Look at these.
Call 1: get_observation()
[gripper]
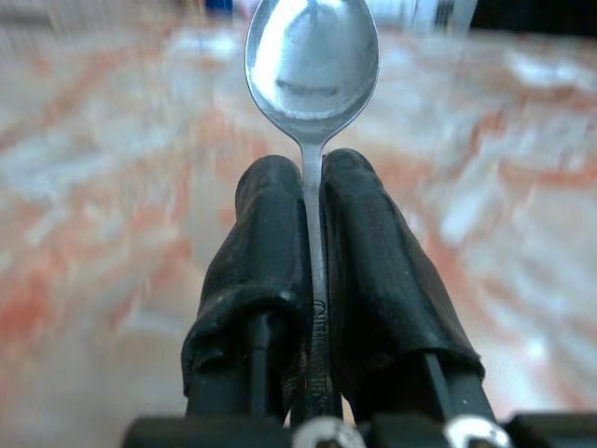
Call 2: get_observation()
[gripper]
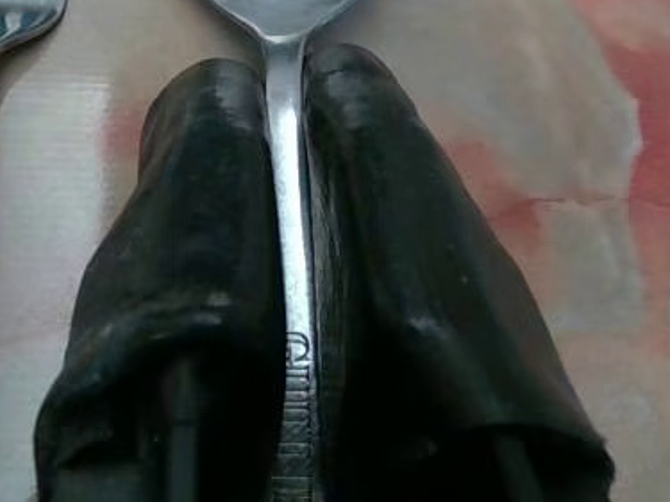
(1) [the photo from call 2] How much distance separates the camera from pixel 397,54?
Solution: Close to 0.126 m.
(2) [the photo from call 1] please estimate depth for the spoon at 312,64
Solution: I'd estimate 0.112 m.
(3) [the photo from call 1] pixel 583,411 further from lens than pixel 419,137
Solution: No
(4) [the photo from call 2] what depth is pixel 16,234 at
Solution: Looks like 0.086 m.
